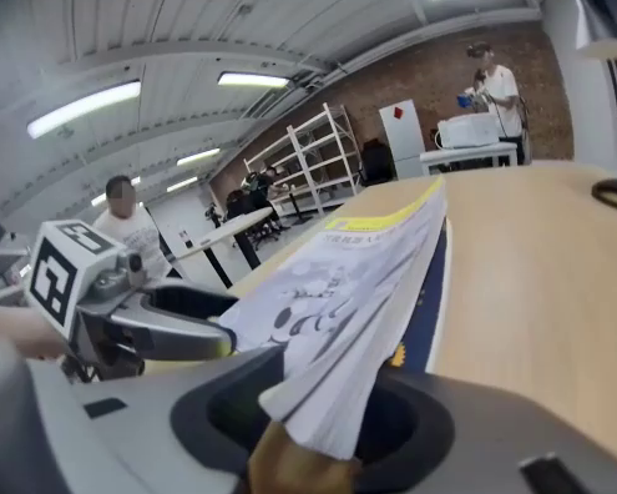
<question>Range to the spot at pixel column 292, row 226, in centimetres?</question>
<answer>411.9 cm</answer>
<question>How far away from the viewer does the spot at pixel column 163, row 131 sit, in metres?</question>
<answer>2.640 m</answer>
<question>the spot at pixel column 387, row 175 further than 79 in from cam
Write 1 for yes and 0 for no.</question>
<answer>1</answer>
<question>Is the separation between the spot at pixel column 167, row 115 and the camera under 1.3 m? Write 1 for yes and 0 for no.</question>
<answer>0</answer>
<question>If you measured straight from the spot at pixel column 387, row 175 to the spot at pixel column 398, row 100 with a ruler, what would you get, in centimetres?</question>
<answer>138.5 cm</answer>
